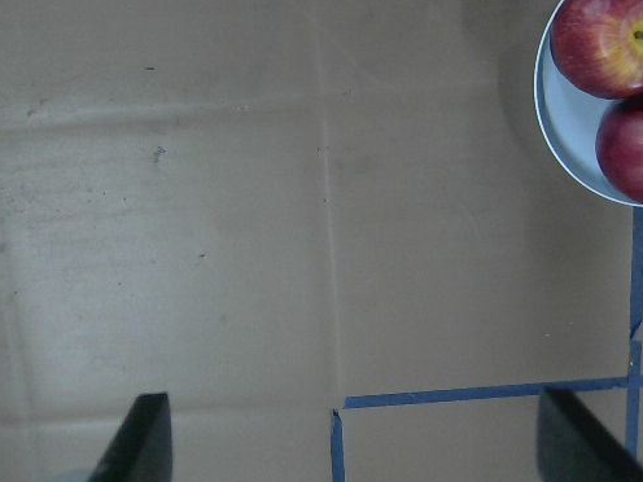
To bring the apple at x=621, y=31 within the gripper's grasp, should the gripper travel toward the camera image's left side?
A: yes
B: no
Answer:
B: no
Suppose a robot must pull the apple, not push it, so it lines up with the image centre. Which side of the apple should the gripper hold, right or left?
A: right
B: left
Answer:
B: left
